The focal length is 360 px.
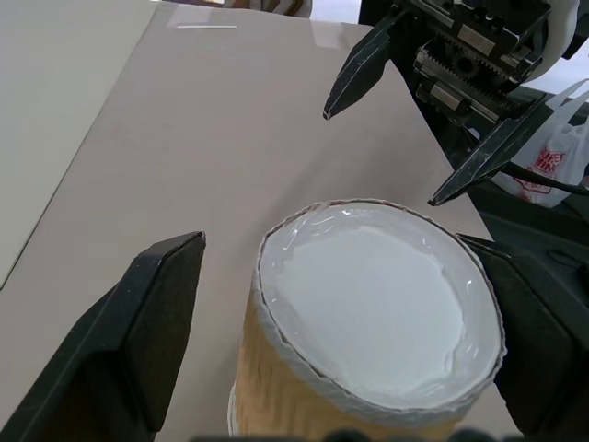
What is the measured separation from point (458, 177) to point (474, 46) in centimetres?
6.0

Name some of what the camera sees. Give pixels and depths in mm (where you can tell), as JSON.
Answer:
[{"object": "white plastic bag", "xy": [561, 152], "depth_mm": 927}, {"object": "desk", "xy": [231, 138]}]

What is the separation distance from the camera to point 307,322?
0.228 ft

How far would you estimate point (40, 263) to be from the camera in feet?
0.772

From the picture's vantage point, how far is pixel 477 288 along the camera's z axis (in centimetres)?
7.4

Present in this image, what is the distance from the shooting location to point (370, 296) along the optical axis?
0.076m

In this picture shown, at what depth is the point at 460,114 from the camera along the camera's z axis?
0.601 feet

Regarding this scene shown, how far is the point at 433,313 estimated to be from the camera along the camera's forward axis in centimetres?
7.3

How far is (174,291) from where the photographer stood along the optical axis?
7.6cm

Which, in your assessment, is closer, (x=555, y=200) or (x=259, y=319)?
(x=259, y=319)

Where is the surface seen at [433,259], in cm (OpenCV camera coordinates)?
(3.1, 0.8, 8.1)

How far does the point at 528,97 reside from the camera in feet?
0.546

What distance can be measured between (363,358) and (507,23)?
154 mm

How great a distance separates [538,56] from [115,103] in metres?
0.365

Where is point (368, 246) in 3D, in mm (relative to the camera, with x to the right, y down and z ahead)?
(17, 6, 85)

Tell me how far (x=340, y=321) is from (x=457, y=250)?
0.032 meters

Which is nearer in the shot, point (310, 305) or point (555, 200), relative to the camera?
point (310, 305)

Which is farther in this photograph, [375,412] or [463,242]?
[463,242]
